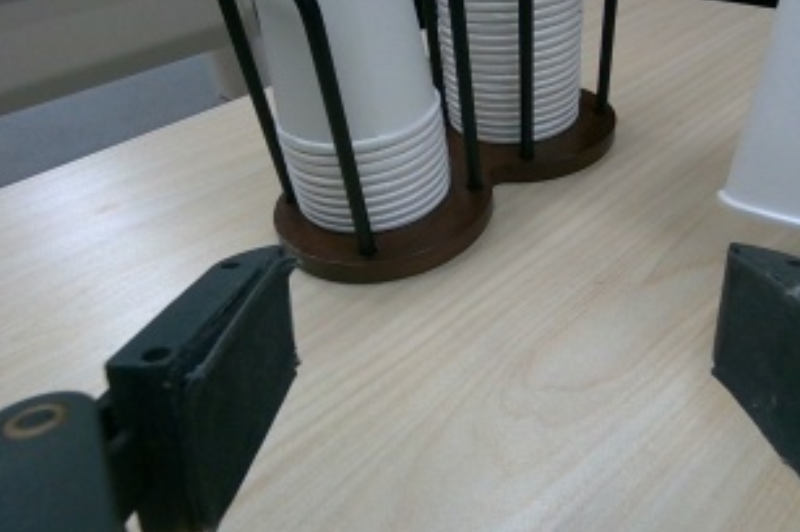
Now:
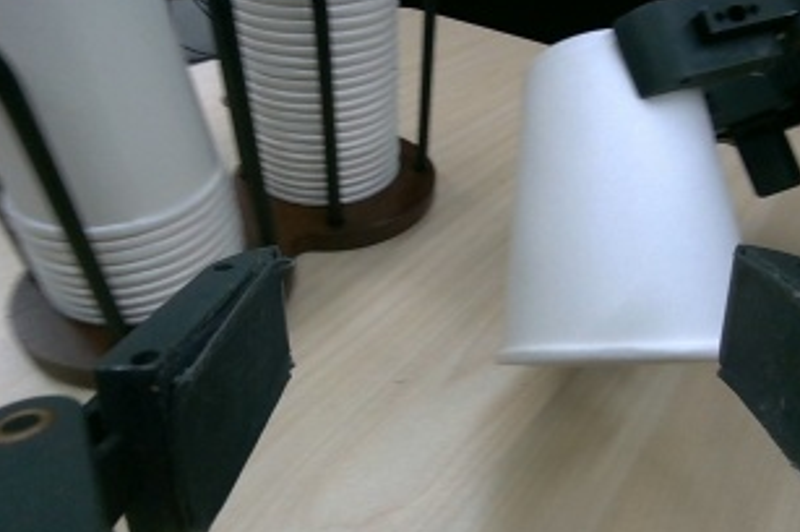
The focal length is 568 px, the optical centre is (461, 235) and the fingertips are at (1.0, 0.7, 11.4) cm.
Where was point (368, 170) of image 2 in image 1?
[557, 108]
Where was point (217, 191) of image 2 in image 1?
[435, 118]
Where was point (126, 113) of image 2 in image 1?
[377, 44]
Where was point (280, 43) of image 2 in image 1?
out of view
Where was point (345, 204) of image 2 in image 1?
[535, 141]
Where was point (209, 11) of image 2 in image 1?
out of view
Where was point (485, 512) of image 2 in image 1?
[691, 388]
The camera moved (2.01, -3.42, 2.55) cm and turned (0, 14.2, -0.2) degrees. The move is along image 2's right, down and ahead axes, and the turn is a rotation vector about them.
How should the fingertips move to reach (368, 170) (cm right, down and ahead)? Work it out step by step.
Match in image 1: (557, 108)
Lens distortion: small
Without the rotation = (557, 108) rotated by (0, -14.2, 0.2) degrees = (416, 109)
Parallax in y = 109 - 170 = -61 px
Pixels from centre = 109 - 235 = -126 px
Depth = (focal length * move down - pixels from centre * move ahead) / parallax = (568 * (-3.42) - (-126) * 2.55) / (-61) = (-1942.56 - (-321.3)) / (-61) = -1621.26 / (-61) = 26.6 cm
Right of the camera = (x - centre x) * depth / focal length = (368 - 461) * 26.6 / 568 = -4.4 cm
Down from the camera = (y - centre y) * depth / focal length = (170 - 235) * 26.6 / 568 = -3.0 cm
From the fingertips = (right, down, depth) - fingertips = (-4.4, -3.0, 26.6) - (1.0, 0.7, 11.4) = (-5.4, -3.7, 15.2) cm
Between the fingers? no
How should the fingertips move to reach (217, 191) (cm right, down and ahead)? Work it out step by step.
Match in image 1: (435, 118)
Lens distortion: small
Without the rotation = (435, 118) rotated by (0, -14.2, 0.2) degrees = (290, 113)
Parallax in y = 113 - 191 = -78 px
Pixels from centre = 113 - 235 = -122 px
Depth = (focal length * move down - pixels from centre * move ahead) / parallax = (568 * (-3.42) - (-122) * 2.55) / (-78) = (-1942.56 - (-311.1)) / (-78) = -1631.46 / (-78) = 20.9 cm
Right of the camera = (x - centre x) * depth / focal length = (217 - 461) * 20.9 / 568 = -9.0 cm
Down from the camera = (y - centre y) * depth / focal length = (191 - 235) * 20.9 / 568 = -1.6 cm
From the fingertips = (right, down, depth) - fingertips = (-9.0, -1.6, 20.9) - (1.0, 0.7, 11.4) = (-10.0, -2.3, 9.5) cm
Between the fingers? no
